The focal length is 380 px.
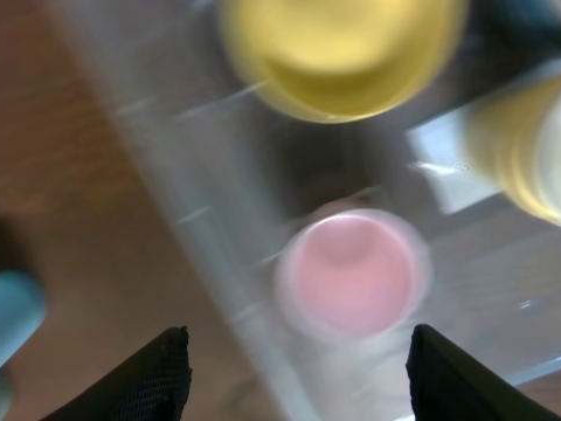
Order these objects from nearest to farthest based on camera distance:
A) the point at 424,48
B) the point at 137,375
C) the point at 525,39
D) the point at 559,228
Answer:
1. the point at 137,375
2. the point at 424,48
3. the point at 525,39
4. the point at 559,228

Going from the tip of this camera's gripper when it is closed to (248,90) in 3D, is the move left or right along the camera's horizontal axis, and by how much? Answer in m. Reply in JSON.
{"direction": "left", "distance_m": 0.025}

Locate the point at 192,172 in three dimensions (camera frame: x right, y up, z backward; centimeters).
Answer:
(-6.9, 3.0, -30.1)

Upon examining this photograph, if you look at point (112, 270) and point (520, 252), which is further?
point (112, 270)

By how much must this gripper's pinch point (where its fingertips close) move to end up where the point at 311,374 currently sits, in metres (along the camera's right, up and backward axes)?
(0.026, -0.112, -0.240)

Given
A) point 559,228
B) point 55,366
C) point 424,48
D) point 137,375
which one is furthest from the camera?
point 55,366

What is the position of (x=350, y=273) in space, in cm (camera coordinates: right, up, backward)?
(4.0, -3.6, -21.9)

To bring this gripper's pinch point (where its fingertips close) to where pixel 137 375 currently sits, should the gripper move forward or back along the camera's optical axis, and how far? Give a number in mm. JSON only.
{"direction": "back", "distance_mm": 26}

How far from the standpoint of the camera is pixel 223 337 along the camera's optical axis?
33.2cm

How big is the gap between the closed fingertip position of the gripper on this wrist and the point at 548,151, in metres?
0.150

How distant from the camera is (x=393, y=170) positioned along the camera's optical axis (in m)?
0.288

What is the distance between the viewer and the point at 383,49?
24.1 centimetres

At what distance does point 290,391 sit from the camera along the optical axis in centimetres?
34.0

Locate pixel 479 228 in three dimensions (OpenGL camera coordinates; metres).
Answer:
(0.157, -0.014, -0.294)

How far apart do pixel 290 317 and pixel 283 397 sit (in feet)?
0.263

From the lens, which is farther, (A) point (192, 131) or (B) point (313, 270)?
(A) point (192, 131)

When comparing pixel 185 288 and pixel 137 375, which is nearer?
pixel 137 375

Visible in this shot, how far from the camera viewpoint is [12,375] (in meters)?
0.357

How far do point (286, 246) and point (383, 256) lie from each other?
107 mm

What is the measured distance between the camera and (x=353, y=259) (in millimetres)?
219

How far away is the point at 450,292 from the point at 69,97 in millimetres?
340

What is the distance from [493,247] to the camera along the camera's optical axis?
0.973 ft

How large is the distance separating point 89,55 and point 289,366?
0.981 ft

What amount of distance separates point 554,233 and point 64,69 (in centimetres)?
39.9

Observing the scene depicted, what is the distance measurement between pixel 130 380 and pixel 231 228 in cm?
24.2

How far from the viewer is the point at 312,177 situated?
0.965 feet

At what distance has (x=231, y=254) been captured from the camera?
0.314 metres
